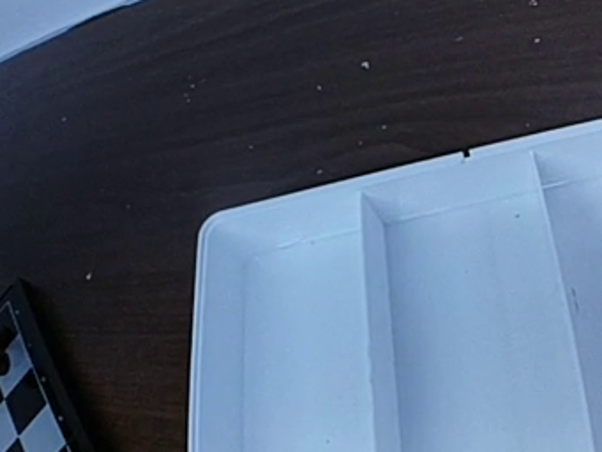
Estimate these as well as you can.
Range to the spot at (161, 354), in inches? 12.9 inches.
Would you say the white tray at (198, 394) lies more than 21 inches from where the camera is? Nope.
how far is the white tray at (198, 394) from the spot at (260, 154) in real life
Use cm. 16.1 centimetres.
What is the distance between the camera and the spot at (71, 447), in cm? 30.5 centimetres.
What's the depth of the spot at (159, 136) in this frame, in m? 0.417 metres.
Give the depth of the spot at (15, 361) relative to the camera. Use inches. 14.1 inches.
